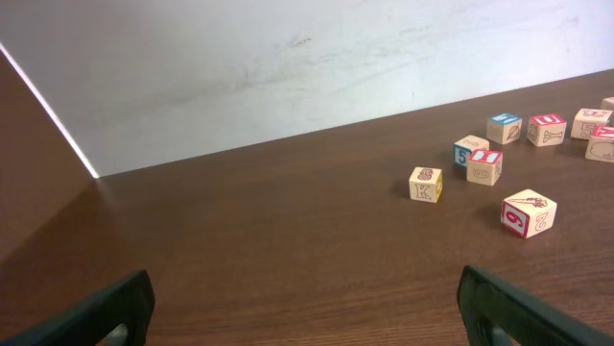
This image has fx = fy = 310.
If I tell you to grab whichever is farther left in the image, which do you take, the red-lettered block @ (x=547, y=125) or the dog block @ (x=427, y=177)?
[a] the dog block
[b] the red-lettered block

a

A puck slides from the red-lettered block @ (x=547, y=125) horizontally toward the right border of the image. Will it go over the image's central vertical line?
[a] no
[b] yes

a

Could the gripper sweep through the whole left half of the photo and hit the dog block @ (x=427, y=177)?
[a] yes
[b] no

b

